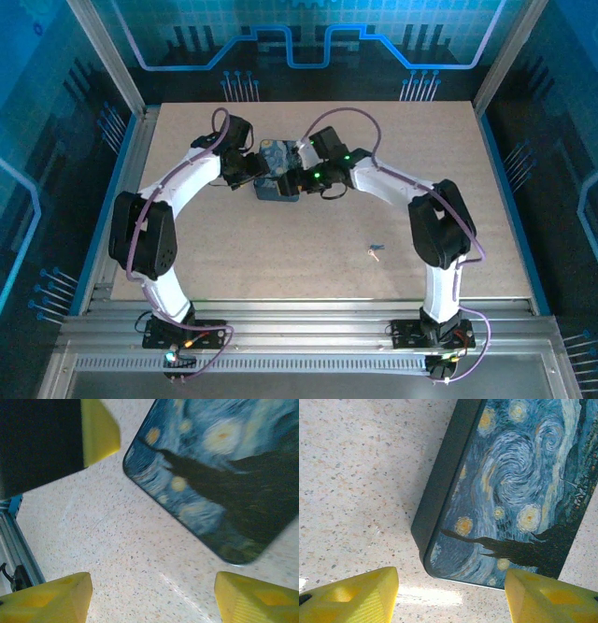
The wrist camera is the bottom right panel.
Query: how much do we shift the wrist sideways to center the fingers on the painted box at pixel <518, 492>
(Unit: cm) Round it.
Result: Probably 5 cm right.
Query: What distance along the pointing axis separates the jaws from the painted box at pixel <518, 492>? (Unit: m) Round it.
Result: 0.06 m forward.
